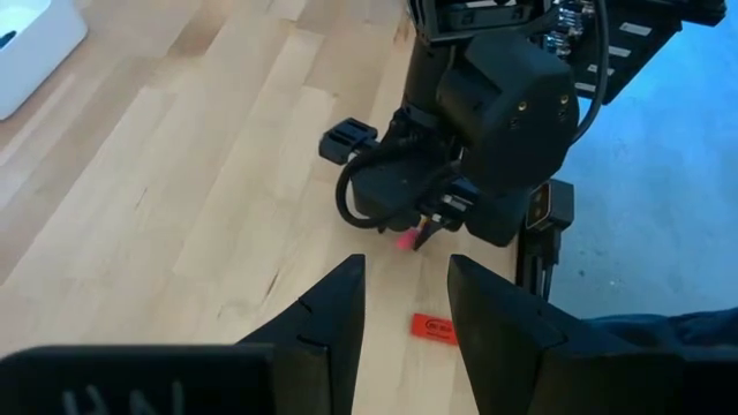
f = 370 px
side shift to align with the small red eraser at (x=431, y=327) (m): right: 0.044
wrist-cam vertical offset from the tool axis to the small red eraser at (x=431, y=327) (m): down: 0.166
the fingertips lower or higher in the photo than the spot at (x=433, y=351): higher
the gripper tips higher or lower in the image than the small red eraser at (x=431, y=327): higher
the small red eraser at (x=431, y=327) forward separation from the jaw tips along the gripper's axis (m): 0.193
